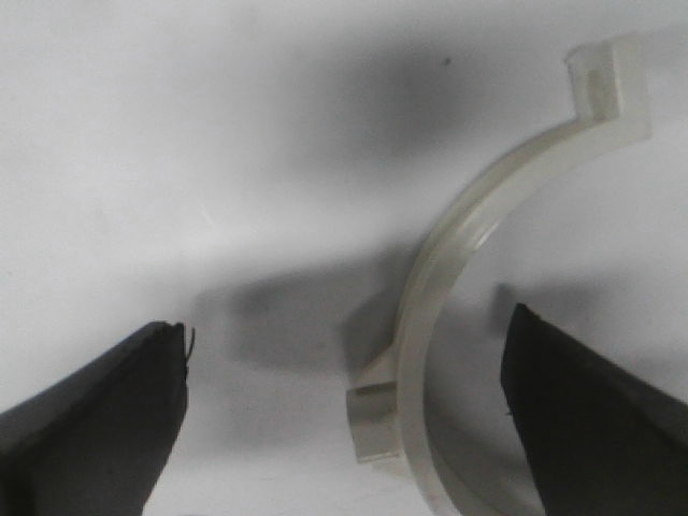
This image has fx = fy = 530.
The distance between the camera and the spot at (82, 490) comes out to 7.3 cm.
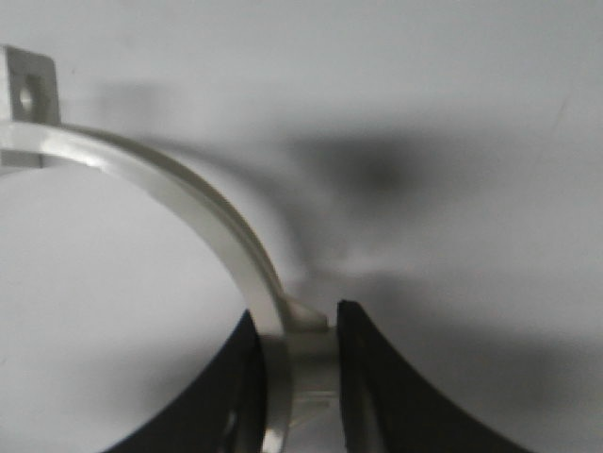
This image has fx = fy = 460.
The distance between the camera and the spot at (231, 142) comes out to 14.5 cm.
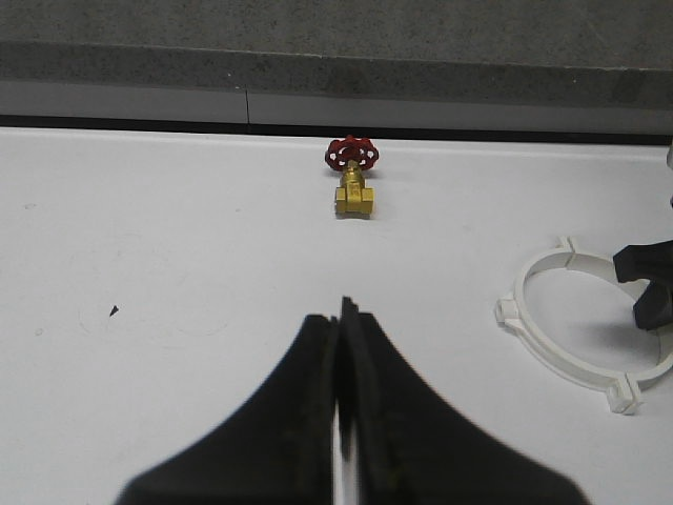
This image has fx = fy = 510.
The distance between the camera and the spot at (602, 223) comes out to 49.0 cm.
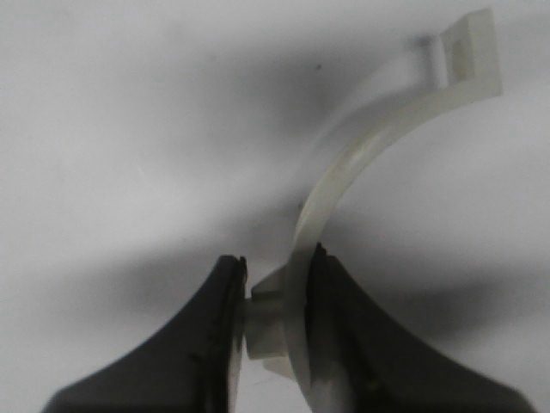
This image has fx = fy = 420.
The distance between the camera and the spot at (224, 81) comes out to 14.0 cm.
